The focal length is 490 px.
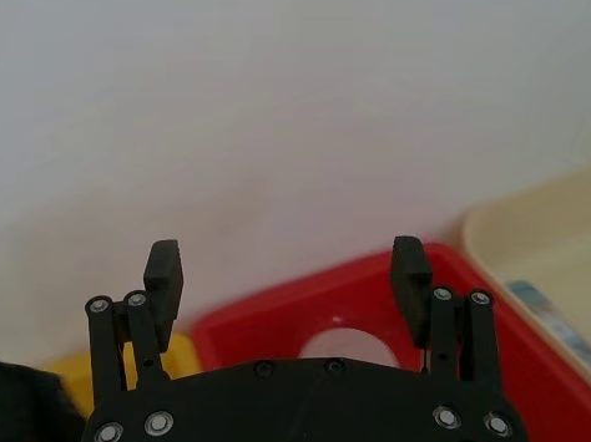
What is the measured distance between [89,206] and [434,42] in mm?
202

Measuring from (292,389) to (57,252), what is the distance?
0.476 ft

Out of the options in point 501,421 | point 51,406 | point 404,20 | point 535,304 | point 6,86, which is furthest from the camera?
point 535,304

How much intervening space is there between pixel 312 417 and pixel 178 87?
0.151 meters

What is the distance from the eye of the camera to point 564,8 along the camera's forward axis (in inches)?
12.30

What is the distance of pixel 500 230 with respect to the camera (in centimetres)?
39.1

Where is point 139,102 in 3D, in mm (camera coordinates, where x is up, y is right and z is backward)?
(51, -68, -208)

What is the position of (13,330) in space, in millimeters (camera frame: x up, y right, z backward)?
(-53, -136, -229)

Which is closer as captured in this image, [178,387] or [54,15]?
[178,387]

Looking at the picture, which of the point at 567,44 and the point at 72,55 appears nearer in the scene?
the point at 72,55

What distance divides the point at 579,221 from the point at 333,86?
30.5cm

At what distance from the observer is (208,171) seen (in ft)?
0.794

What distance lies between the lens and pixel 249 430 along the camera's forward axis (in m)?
0.121

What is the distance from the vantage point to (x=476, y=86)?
309mm

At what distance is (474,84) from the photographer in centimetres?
30.7

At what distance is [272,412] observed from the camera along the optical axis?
0.126m

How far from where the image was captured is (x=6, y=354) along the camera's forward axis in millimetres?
234

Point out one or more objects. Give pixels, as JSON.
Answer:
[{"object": "red bin", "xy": [572, 412]}]
